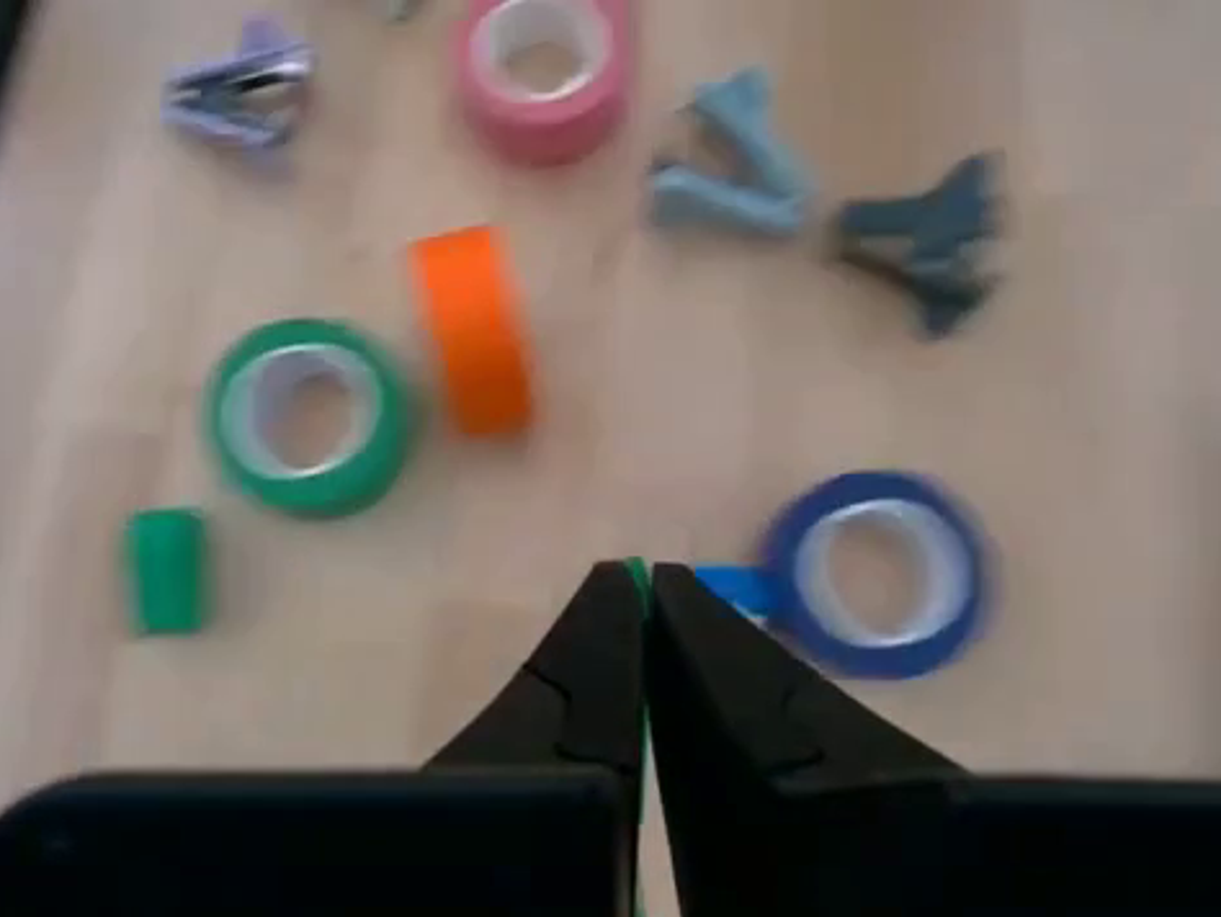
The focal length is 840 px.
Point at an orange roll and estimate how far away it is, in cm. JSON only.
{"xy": [470, 330], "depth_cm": 22.5}
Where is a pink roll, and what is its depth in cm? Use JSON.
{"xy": [547, 57], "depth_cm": 28.9}
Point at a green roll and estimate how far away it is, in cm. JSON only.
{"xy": [310, 413], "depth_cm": 27.7}
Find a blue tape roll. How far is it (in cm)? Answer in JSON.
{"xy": [874, 573], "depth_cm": 26.2}
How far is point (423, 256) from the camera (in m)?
0.229
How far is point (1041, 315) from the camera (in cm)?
28.2
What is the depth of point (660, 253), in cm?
28.9
